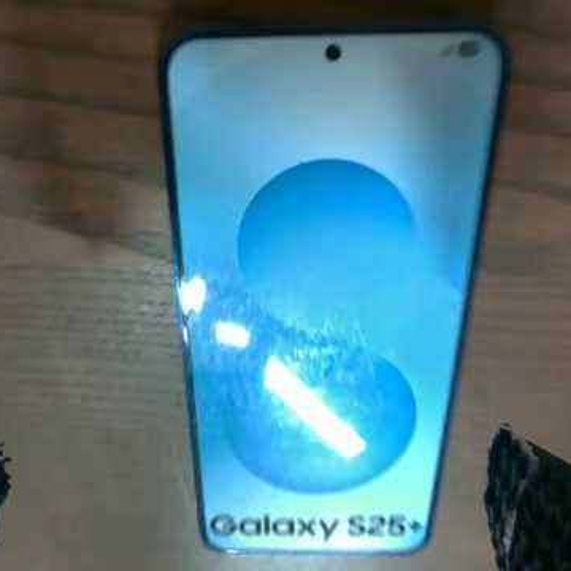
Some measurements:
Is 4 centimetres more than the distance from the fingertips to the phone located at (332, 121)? no
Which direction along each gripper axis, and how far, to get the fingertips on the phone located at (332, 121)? right by 1.9 centimetres / up by 5.5 centimetres / forward by 5.0 centimetres
